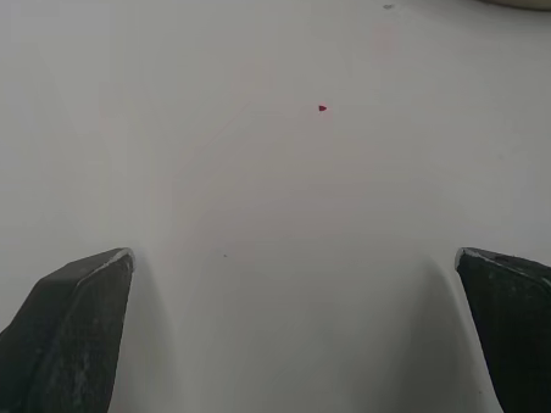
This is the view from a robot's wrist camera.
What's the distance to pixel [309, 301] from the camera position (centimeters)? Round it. 10
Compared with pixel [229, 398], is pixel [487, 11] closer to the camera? no
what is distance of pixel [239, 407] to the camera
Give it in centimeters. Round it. 9
